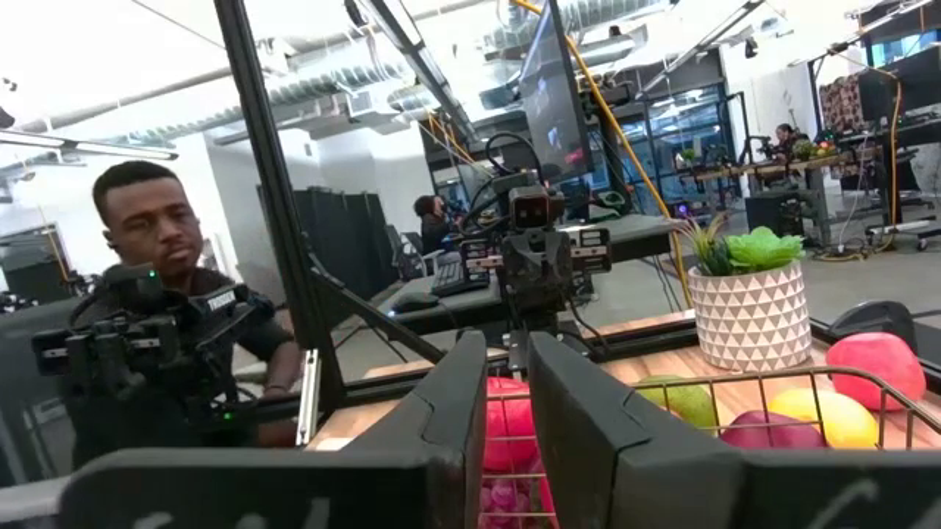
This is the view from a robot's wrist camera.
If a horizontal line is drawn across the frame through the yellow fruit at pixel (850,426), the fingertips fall above it.
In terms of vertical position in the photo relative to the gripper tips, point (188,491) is further down.
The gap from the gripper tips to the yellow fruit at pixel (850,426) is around 0.383 m.
